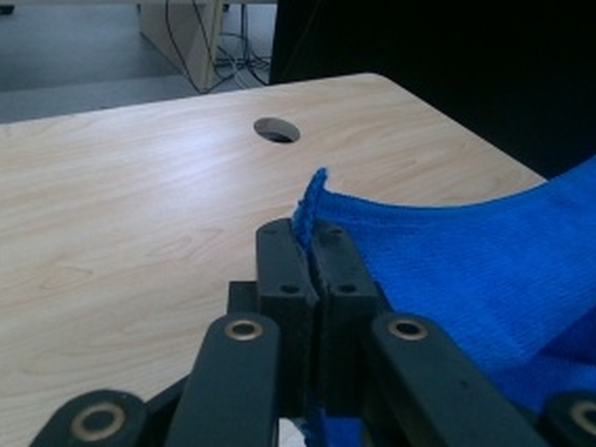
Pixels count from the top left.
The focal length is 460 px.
between the point at (366, 420) and the point at (22, 93) which is further from camera The point at (22, 93)
Depth reading at the point at (45, 217)? 0.302 m
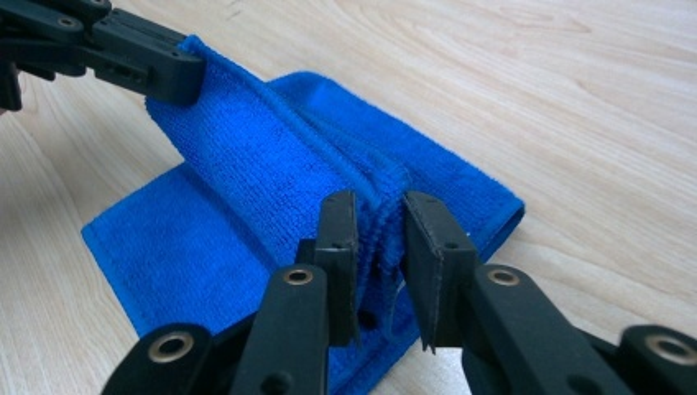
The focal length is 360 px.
between the point at (341, 178) and the point at (380, 134) which is further from camera The point at (380, 134)
Depth reading at the point at (554, 132)? 0.183 m
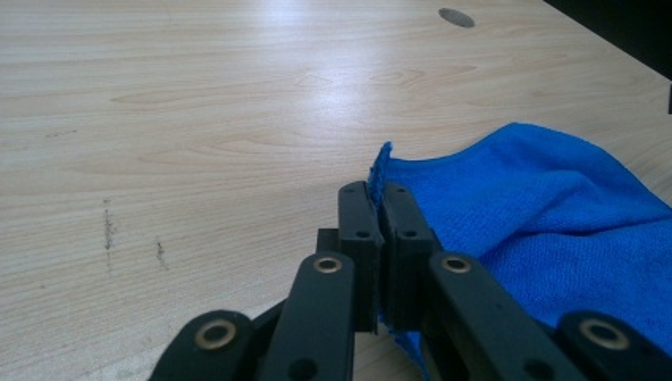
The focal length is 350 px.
between the point at (495, 223) and the point at (371, 38) which is further from camera The point at (371, 38)
Depth reading at the point at (610, 237)? 0.196 m
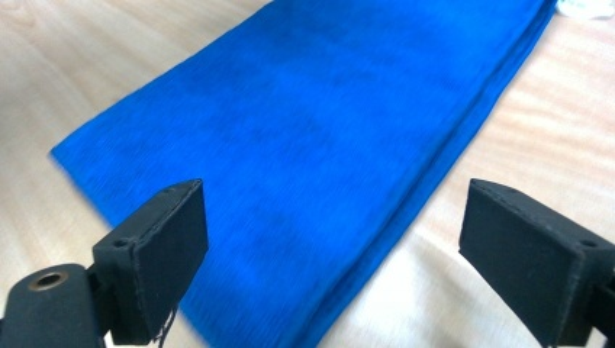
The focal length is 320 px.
between the point at (405, 171) and the point at (26, 76) which is further from camera The point at (26, 76)
Depth reading at the point at (132, 260)? 0.060 m
